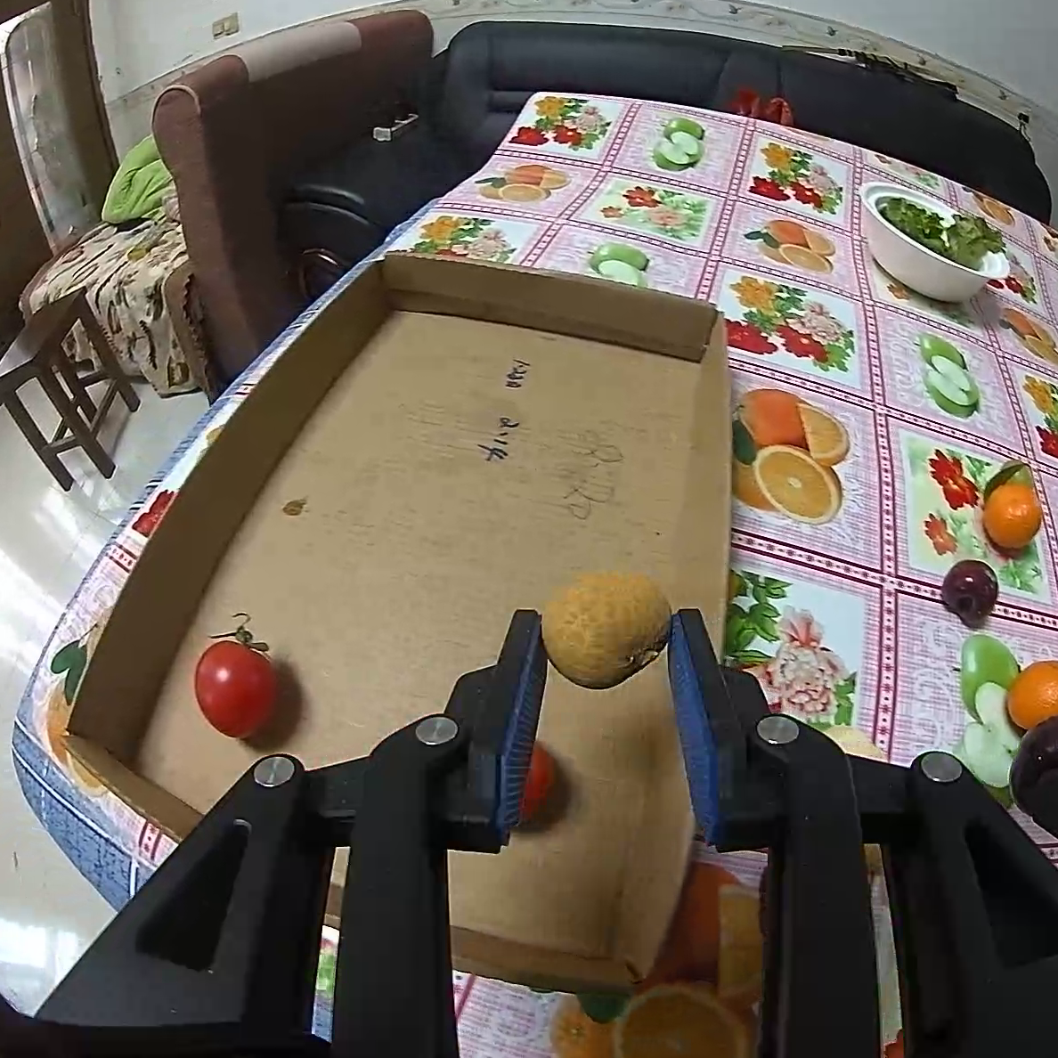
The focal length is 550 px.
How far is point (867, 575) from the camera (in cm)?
22.6
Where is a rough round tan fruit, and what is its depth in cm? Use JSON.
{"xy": [606, 627], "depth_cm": 10.9}
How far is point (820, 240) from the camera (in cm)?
43.0
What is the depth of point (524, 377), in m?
0.279
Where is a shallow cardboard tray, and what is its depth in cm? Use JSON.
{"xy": [419, 453], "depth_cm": 24.1}
